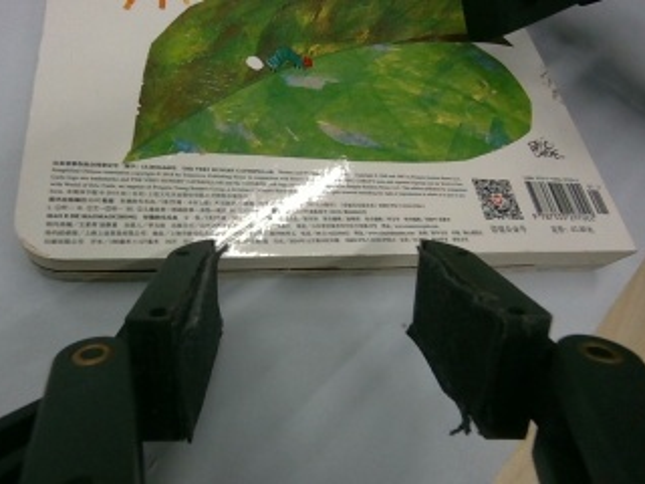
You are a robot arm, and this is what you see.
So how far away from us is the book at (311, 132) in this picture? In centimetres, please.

approx. 11.9 centimetres

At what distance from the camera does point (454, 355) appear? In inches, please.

approx. 3.2 inches

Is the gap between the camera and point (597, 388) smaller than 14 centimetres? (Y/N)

Y

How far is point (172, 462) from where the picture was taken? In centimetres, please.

approx. 9.0 centimetres

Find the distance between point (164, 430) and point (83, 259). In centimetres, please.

approx. 3.9 centimetres

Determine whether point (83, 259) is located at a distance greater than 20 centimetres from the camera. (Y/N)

N

